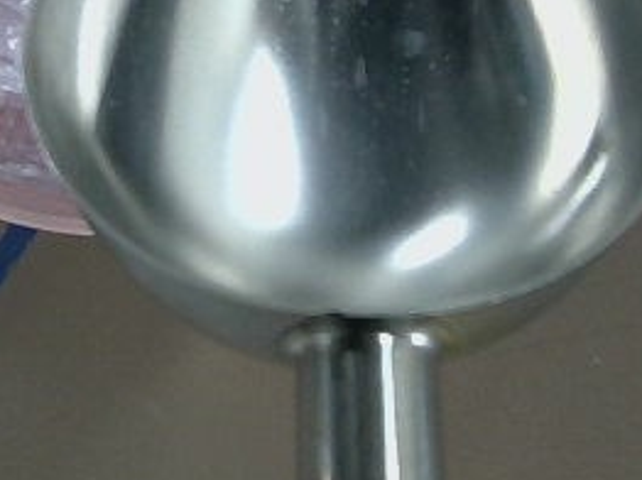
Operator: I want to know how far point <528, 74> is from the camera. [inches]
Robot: That's 5 in.
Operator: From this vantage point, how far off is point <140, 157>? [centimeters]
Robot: Maybe 12 cm.
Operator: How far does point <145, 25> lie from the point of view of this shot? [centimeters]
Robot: Roughly 13 cm from the viewpoint.
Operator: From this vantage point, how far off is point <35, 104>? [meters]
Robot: It's roughly 0.13 m from the lens.
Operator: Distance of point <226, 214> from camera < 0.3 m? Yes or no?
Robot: yes
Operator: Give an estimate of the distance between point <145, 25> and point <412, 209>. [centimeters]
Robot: I get 4 cm.
